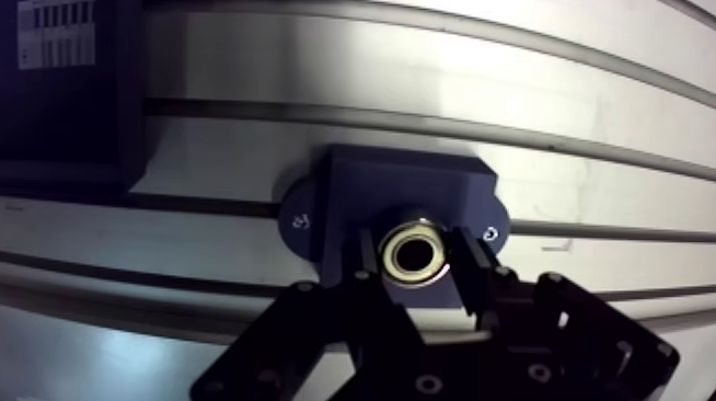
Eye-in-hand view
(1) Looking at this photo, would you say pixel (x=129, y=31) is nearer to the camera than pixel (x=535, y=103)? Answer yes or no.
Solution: yes
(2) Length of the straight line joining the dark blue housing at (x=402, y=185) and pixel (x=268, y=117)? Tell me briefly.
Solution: ~0.069 m
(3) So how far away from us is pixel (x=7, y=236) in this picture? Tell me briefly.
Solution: Estimated at 0.197 m.
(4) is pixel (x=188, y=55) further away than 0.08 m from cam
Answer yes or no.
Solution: yes
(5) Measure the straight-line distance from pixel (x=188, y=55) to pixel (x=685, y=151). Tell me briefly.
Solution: About 0.296 m, straight-line.
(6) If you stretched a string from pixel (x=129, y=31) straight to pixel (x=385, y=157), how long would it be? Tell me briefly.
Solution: Straight line: 0.124 m.
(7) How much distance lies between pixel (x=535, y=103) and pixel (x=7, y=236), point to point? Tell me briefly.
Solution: Close to 0.320 m.
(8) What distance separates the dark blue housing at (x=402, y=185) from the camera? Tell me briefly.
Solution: Roughly 0.180 m.
